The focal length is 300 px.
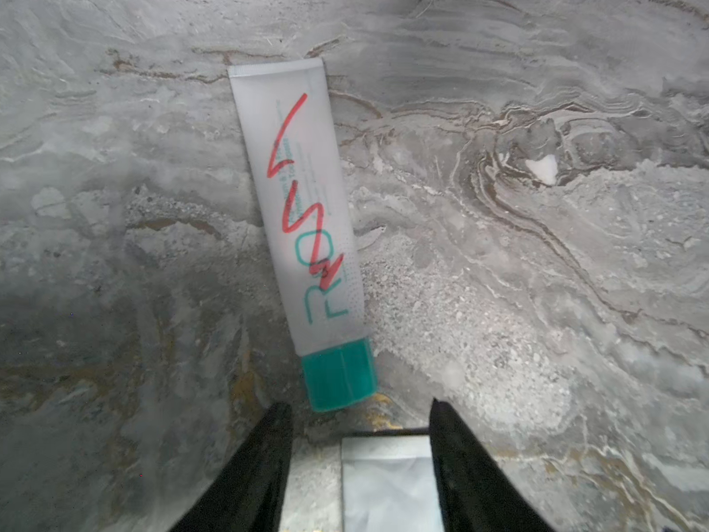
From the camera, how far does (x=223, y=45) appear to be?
158mm

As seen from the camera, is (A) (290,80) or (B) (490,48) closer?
(A) (290,80)

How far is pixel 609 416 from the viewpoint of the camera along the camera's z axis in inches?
5.82

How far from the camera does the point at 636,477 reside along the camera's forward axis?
14.4 cm

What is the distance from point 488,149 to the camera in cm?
16.7

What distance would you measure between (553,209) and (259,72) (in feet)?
0.584

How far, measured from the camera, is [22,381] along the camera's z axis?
121mm

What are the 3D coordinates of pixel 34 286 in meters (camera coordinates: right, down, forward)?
(-0.131, 0.008, 0.127)

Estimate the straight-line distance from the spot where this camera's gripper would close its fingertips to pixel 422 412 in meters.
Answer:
0.051

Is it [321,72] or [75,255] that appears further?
[321,72]

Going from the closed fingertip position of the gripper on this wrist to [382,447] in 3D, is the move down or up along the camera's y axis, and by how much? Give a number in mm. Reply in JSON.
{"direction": "down", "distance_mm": 25}

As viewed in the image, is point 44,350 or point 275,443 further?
point 44,350

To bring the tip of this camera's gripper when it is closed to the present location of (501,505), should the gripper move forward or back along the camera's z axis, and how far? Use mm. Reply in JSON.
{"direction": "back", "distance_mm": 38}

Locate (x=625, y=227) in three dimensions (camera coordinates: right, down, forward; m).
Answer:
(0.161, -0.022, 0.169)

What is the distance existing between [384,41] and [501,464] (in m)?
0.219

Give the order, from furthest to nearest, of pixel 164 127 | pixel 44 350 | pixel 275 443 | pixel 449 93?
pixel 449 93 → pixel 164 127 → pixel 44 350 → pixel 275 443

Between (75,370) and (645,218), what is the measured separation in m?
0.299

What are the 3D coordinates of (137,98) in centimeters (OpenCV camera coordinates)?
(-10.6, -7.7, 14.7)

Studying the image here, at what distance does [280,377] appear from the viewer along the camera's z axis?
13.2cm

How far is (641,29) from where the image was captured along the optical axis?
0.202 meters

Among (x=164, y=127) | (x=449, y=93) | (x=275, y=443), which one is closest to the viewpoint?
(x=275, y=443)

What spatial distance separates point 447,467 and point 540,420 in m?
0.093

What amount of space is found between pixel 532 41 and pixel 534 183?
0.096m

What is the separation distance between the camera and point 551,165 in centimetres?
17.1

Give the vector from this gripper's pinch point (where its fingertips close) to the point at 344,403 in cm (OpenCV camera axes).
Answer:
(-0.8, 0.6, 3.1)

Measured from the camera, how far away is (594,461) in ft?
0.469

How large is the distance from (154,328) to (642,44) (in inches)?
13.56
